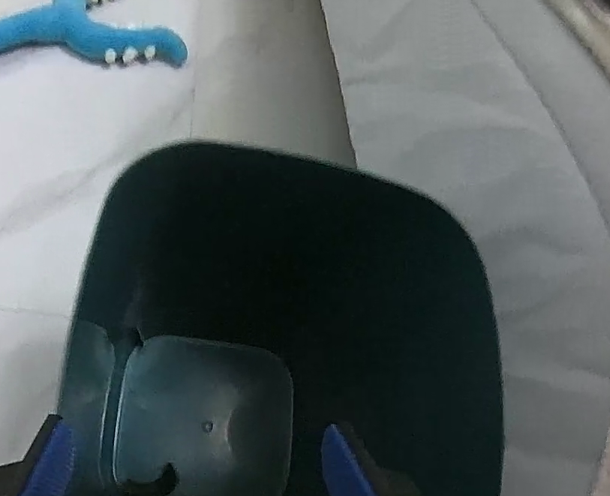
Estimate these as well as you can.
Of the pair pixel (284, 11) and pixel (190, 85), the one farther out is pixel (284, 11).
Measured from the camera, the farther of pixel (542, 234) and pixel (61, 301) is pixel (61, 301).
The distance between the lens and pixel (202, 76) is 65.2 centimetres.
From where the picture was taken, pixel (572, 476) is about 17.3 centimetres away.
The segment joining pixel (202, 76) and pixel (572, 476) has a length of 65.8 centimetres.
